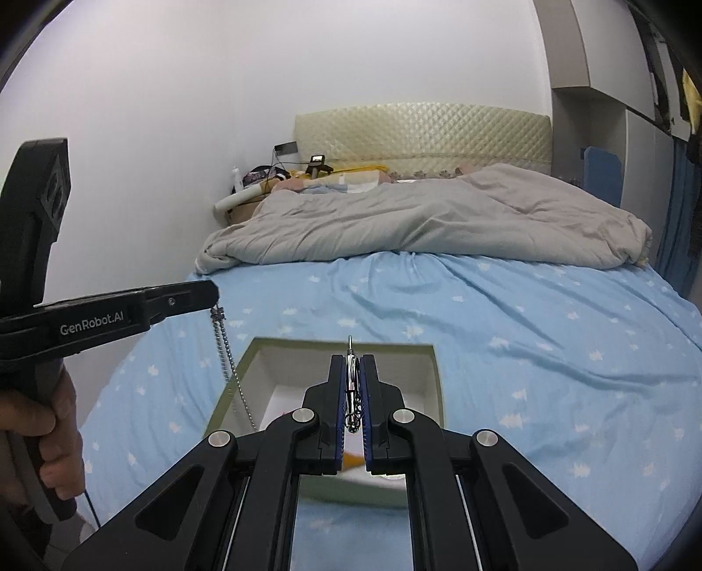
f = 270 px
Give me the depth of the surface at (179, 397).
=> 38.6 cm
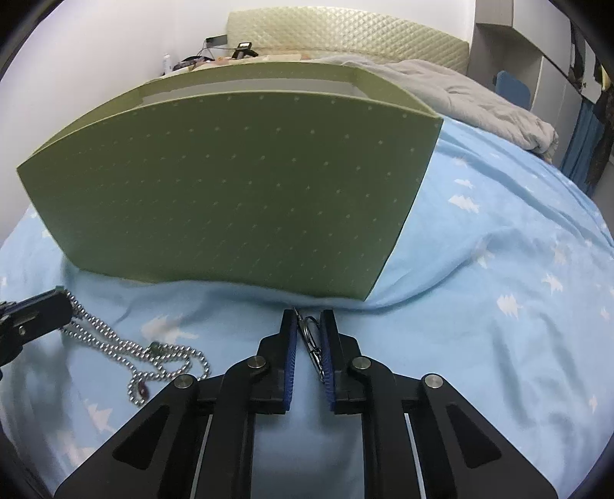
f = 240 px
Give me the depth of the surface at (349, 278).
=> 11.3 cm
